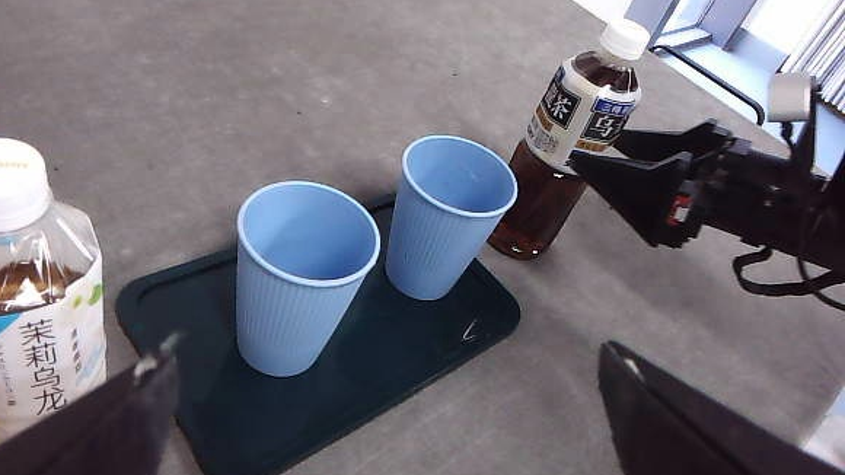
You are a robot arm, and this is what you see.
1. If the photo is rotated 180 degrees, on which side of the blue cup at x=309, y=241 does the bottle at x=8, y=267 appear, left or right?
Right
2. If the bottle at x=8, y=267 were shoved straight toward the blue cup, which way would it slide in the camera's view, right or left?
Right
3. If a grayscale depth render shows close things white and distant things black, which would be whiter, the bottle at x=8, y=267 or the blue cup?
The bottle
